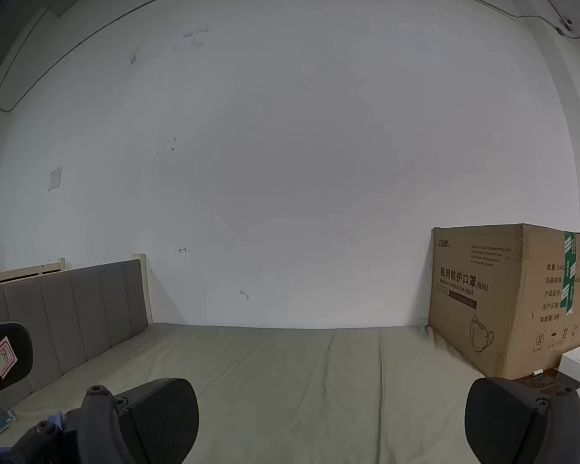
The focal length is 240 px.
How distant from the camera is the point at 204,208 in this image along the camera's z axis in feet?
3.821

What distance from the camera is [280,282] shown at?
1.111 m

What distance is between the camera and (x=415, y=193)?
1.049 metres

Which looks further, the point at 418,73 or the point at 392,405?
the point at 418,73

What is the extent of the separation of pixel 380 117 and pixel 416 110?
21.0 centimetres

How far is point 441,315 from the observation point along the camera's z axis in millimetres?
877

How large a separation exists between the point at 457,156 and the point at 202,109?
54.08 inches

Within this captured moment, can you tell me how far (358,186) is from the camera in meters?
1.084

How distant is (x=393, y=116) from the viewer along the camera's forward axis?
106.7 cm

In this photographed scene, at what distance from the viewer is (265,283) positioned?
1119 mm

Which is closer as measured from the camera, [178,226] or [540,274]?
[540,274]

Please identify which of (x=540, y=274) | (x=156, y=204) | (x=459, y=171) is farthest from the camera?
(x=156, y=204)

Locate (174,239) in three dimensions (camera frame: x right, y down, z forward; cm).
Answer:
(-60.6, 2.4, 118.0)

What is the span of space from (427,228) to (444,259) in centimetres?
19.2

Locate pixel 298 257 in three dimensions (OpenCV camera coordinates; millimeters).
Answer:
(37, 116, 1106)

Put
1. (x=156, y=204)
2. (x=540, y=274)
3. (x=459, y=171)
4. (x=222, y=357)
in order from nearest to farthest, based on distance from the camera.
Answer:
(x=540, y=274), (x=222, y=357), (x=459, y=171), (x=156, y=204)

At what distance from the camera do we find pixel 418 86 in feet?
3.448

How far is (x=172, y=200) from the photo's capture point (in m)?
1.186

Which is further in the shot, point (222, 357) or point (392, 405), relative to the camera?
point (222, 357)

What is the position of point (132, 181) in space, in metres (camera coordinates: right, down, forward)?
(-0.922, -0.321, 1.224)

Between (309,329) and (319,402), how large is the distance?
1.818ft

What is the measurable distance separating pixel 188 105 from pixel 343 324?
1445 millimetres

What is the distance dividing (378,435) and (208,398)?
0.452m
